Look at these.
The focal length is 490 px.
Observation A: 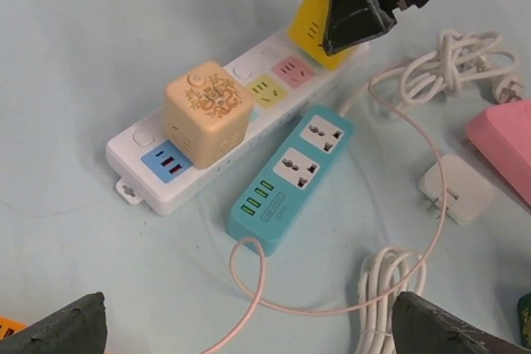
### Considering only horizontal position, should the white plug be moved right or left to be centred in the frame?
left

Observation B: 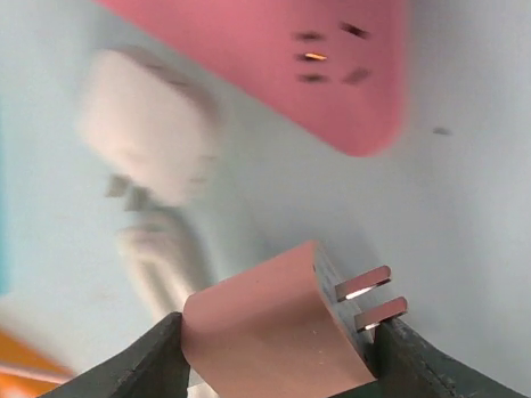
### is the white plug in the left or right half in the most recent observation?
left

